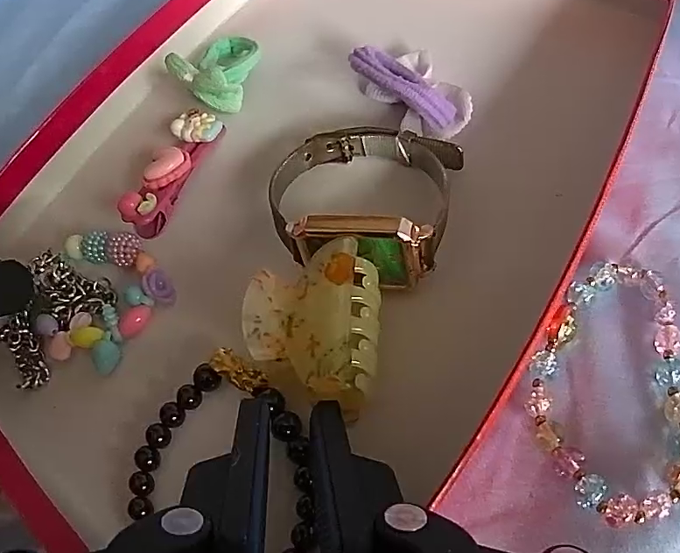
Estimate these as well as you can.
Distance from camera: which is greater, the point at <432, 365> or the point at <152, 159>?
the point at <152, 159>
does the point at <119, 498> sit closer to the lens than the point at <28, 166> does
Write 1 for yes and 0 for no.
1
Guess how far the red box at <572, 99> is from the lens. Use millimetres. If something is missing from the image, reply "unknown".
approx. 172 millimetres
